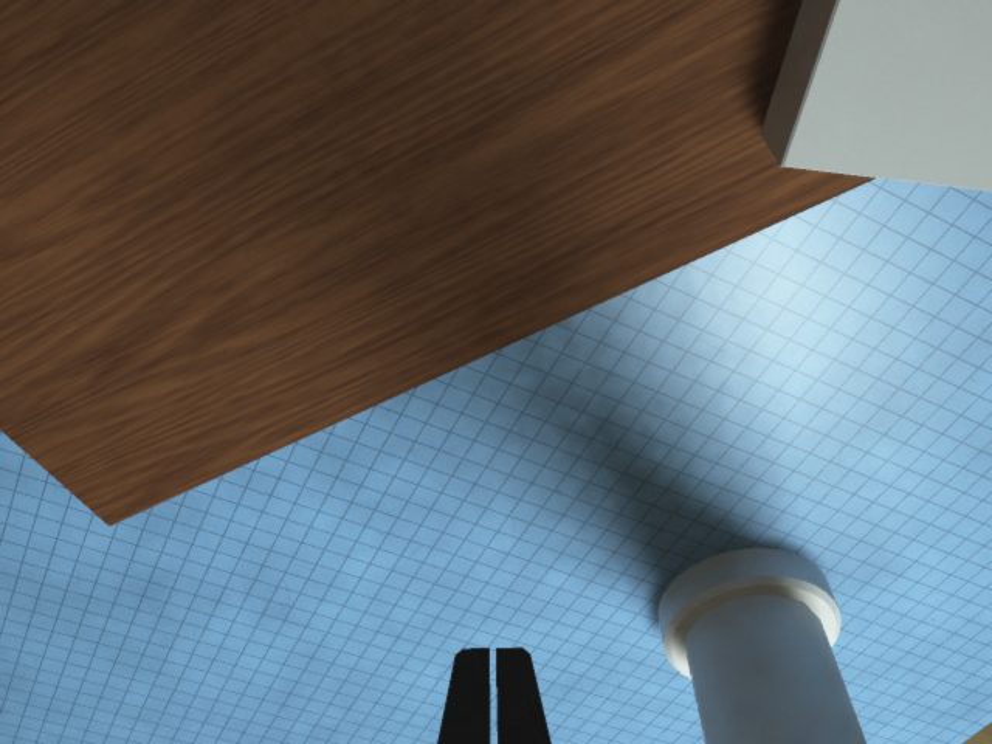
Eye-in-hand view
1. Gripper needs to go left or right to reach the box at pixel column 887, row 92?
Right.
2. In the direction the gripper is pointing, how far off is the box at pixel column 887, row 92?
Approx. 22.4 centimeters.
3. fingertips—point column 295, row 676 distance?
Approx. 44.5 centimeters.
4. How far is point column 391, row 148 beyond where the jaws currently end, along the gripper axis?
Approx. 25.3 centimeters.
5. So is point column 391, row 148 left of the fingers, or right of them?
Left.
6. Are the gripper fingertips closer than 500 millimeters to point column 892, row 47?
Yes.
